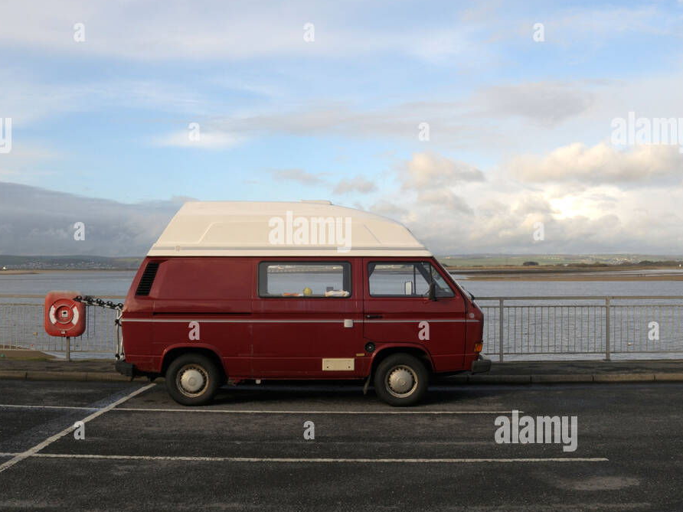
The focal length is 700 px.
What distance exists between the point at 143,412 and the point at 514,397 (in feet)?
17.7

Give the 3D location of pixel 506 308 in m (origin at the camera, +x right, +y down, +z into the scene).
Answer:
(3.19, 1.03, 13.74)

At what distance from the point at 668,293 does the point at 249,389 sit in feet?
190

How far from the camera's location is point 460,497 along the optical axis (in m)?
5.65

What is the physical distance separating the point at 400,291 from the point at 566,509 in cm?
455

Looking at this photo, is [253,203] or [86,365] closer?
[253,203]

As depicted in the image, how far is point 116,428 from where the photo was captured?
8.11 meters

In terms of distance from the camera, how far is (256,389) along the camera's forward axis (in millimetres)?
10985

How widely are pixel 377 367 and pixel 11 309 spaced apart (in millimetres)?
8478

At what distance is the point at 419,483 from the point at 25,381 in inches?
321

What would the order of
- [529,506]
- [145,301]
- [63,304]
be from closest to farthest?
[529,506]
[145,301]
[63,304]

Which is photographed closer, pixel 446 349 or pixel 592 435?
pixel 592 435

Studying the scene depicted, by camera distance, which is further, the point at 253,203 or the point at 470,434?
the point at 253,203

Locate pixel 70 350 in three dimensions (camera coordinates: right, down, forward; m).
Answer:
(-5.31, 1.86, 13.48)

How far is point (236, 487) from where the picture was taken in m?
5.85

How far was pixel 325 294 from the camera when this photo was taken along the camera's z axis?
9.52 m

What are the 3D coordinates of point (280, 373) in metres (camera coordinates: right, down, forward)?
(-0.83, 1.59, 9.44)

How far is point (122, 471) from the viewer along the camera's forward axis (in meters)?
6.30

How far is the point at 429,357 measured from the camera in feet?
31.3

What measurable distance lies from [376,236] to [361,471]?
157 inches

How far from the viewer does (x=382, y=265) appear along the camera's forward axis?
964cm

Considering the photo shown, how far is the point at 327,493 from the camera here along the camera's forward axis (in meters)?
5.72

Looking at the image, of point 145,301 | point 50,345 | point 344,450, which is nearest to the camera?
point 344,450
